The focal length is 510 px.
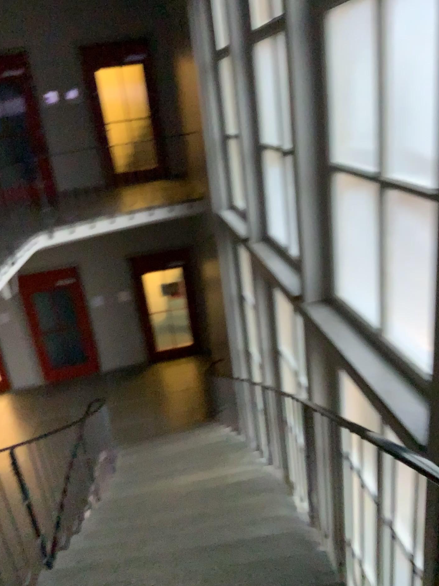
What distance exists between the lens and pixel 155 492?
4.42m

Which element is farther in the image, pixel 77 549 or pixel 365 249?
pixel 77 549

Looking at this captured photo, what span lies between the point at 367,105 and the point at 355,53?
31cm

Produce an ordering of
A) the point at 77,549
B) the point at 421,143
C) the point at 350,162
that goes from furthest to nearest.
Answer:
the point at 77,549, the point at 350,162, the point at 421,143

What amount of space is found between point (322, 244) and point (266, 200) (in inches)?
66.8

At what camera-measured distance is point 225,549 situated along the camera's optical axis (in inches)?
116

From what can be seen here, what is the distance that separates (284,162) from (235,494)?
2.78 metres

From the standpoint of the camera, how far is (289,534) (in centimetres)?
305

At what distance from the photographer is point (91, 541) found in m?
3.36

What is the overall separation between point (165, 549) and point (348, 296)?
1900mm

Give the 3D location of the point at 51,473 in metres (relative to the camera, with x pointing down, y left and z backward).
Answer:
(1.10, 1.03, -3.11)

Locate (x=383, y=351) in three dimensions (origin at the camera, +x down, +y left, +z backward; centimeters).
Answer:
(31, -87, -270)

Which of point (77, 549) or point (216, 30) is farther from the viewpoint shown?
point (216, 30)

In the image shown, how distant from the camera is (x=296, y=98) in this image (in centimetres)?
297

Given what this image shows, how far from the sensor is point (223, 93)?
4.61 meters

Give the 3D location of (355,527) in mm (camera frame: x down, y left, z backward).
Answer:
(1650, -958, -3588)

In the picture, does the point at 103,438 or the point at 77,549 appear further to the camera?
the point at 103,438

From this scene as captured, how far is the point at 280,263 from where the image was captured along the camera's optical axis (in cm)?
394

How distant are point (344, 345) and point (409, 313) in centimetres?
54

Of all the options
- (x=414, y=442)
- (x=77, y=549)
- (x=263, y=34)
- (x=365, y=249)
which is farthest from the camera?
(x=263, y=34)

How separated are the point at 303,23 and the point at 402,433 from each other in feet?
7.10

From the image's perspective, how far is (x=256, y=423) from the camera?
4900 mm

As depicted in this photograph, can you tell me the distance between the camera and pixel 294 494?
3.39 m
